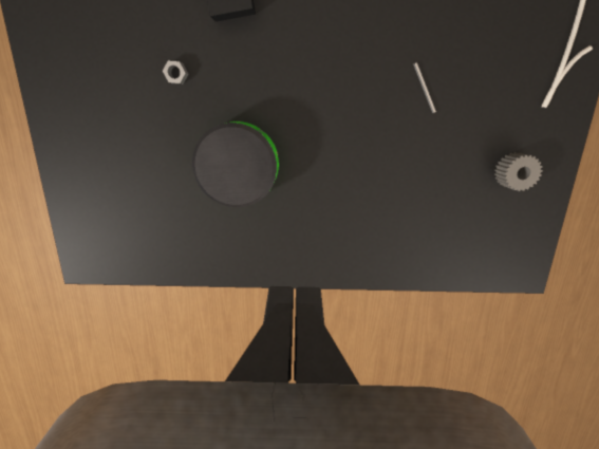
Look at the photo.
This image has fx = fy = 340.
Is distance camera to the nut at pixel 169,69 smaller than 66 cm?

yes

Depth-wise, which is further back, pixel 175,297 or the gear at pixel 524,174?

pixel 175,297

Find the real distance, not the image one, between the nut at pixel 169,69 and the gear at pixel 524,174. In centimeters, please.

approximately 38.0 cm

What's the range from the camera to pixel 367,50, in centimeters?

approximately 32.8 cm

